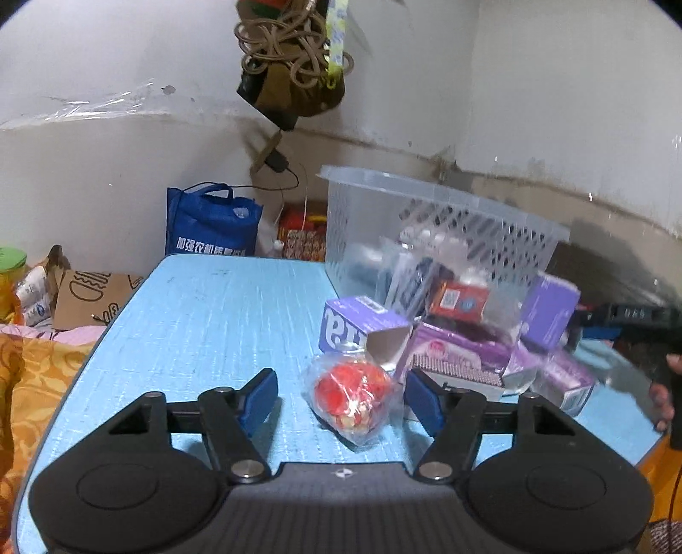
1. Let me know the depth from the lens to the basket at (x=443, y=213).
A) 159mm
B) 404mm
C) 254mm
C
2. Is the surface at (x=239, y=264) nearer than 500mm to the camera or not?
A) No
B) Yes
B
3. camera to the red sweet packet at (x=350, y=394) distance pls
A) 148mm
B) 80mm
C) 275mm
A
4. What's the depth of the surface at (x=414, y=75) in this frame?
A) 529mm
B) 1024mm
B
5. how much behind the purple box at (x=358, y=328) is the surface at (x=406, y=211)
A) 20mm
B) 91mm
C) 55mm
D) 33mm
C
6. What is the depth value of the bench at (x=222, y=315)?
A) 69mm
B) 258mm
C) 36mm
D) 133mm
B
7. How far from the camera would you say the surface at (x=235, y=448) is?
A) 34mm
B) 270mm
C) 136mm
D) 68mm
D
